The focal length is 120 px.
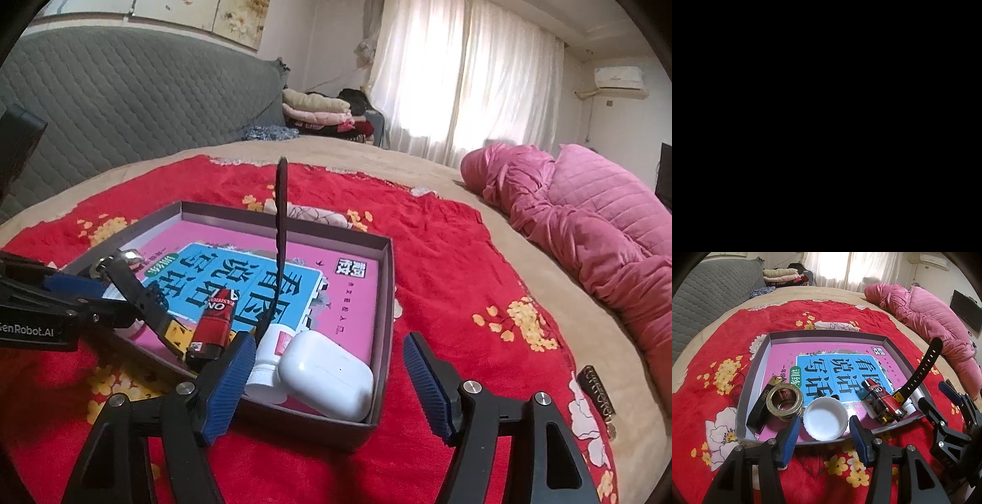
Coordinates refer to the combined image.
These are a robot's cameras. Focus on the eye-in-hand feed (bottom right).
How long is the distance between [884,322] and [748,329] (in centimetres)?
55.0

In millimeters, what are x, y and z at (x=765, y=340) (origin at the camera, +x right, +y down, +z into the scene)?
(-125, -98, 209)

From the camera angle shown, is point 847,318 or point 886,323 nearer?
point 847,318

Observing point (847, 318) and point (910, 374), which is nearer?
point (910, 374)

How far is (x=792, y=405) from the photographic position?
15.2 centimetres

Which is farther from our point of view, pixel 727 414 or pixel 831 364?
pixel 831 364

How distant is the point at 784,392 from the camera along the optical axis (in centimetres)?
14.1

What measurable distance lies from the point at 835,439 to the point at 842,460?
43 millimetres

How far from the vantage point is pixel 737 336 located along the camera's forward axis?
10.26 inches

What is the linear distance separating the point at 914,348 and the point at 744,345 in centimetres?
56.4

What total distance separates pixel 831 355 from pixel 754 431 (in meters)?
0.192

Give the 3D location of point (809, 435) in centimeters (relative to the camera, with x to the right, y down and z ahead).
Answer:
(-2.1, 5.9, 13.9)

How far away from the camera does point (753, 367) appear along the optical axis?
16.3 cm

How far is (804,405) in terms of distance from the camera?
0.531ft

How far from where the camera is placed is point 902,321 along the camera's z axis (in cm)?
58.0

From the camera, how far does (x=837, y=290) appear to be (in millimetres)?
1031

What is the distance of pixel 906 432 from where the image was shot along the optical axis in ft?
0.501
